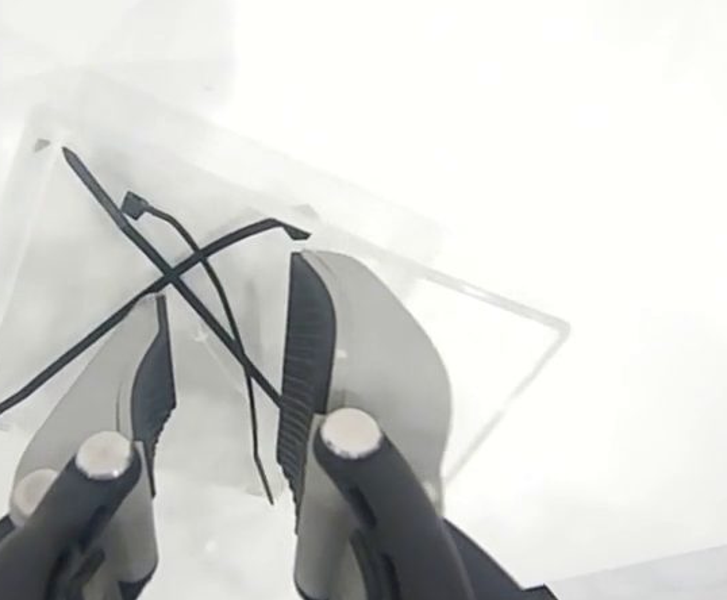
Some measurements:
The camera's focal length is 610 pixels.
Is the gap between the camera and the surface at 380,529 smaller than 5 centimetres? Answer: no
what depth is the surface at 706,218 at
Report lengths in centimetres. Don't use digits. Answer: seventeen centimetres
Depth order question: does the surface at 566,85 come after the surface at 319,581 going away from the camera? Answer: yes
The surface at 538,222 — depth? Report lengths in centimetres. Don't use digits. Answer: fifteen centimetres
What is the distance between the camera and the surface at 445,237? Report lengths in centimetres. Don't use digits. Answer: fifteen centimetres
